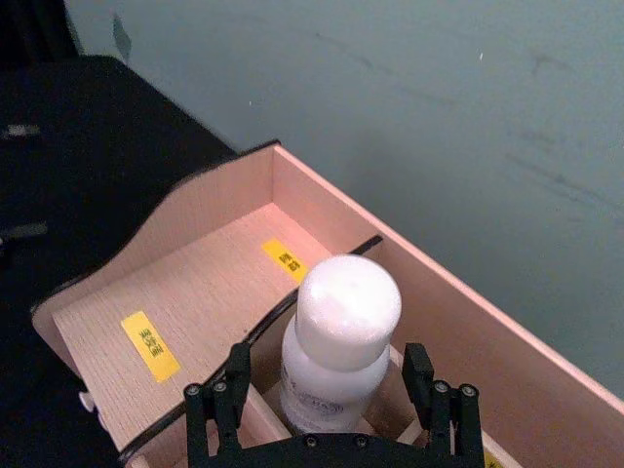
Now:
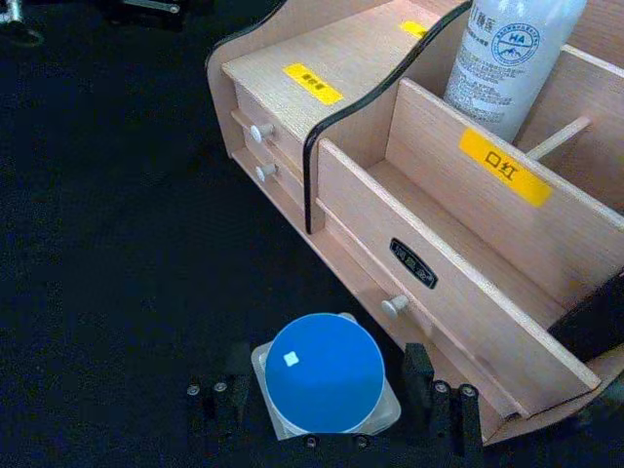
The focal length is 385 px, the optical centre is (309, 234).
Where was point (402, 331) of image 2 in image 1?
out of view
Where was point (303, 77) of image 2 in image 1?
[142, 335]
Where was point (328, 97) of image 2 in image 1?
[163, 370]
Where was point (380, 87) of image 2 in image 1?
[207, 385]
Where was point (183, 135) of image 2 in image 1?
[31, 345]
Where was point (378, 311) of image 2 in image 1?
out of view
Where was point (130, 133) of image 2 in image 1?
out of view
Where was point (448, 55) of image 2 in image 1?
hidden
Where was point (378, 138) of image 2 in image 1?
hidden
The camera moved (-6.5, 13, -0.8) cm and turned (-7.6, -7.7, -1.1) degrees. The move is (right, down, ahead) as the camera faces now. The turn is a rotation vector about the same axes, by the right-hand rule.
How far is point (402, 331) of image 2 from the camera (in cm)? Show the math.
In image 1: out of view, so can't triangulate
Depth: about 22.9 cm
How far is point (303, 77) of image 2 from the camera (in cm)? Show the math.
In image 1: (142, 335)
Lens distortion: small
Corrected for the turn = (142, 335) rotated by (7.6, 7.7, 1.1) degrees = (202, 276)
Parallax in y = 276 - 77 = 199 px
Pixels from centre = 276 - 234 = 42 px
Depth = (focal length * move down - pixels from centre * move ahead) / parallax = (385 * 13 - 42 * (-0.8)) / 199 = (5005 - (-33.6)) / 199 = 5038.6 / 199 = 25.3 cm
